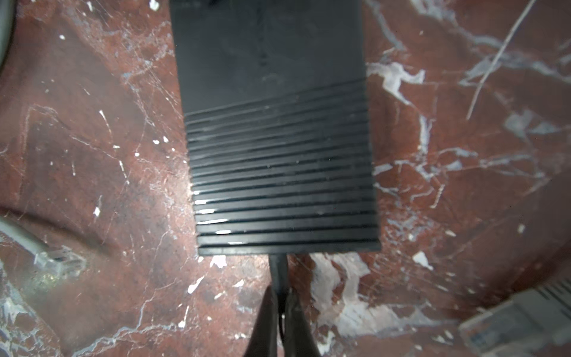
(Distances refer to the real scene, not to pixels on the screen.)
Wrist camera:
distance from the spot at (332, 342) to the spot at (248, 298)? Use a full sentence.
The spot at (332, 342) and the spot at (248, 298) are 1.8 inches apart.

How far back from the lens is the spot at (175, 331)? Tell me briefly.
The depth at the spot at (175, 331) is 4.6 inches.

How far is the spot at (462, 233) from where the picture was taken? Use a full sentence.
In camera coordinates, the spot at (462, 233) has a depth of 3.2 inches.

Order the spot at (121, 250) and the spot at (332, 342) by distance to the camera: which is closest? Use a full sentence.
From the camera's viewpoint, the closer of the spot at (121, 250) and the spot at (332, 342) is the spot at (332, 342).

